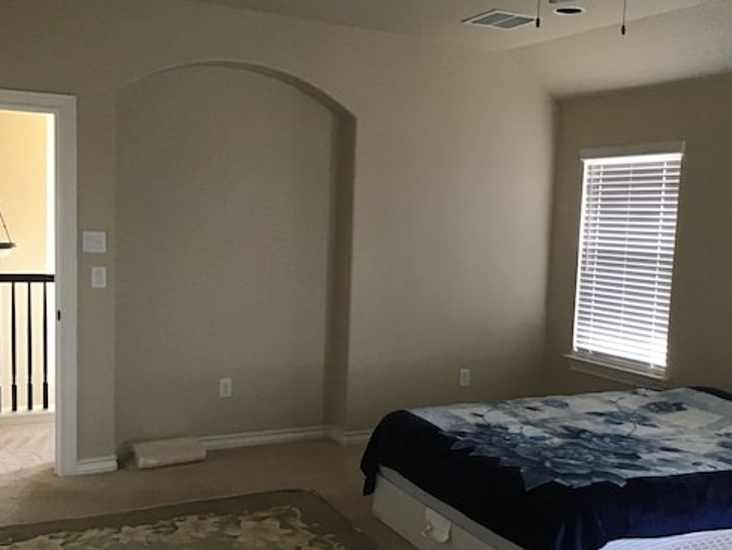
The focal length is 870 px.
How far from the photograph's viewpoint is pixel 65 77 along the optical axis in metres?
4.58

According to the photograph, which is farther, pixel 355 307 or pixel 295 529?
pixel 355 307

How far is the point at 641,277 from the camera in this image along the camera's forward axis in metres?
5.44

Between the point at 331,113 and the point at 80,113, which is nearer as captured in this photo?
the point at 80,113

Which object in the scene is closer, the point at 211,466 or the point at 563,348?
the point at 211,466

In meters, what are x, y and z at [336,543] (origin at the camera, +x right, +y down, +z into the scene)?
(-0.13, 1.20, 3.84)

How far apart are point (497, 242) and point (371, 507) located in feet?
7.74

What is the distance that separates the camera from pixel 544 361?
6264 millimetres

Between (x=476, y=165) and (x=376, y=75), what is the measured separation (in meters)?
0.94

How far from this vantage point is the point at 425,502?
3.76 m

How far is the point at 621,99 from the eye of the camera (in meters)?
5.56

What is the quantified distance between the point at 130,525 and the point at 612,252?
3.43m

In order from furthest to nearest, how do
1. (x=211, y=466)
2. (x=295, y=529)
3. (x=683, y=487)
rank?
1. (x=211, y=466)
2. (x=295, y=529)
3. (x=683, y=487)

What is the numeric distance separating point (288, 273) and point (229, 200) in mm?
599

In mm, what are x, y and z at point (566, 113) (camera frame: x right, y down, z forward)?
(1408, -1133, 6058)

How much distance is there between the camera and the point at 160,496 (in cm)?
446

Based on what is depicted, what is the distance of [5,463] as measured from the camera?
16.4 feet

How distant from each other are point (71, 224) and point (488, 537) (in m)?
2.75

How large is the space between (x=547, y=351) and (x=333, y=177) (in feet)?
6.66

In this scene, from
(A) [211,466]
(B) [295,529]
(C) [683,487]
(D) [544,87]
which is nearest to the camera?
(C) [683,487]

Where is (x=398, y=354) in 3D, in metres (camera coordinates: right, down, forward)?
(0.22, 0.52, 5.66)

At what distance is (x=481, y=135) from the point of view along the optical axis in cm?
582

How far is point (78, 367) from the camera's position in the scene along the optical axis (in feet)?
15.5
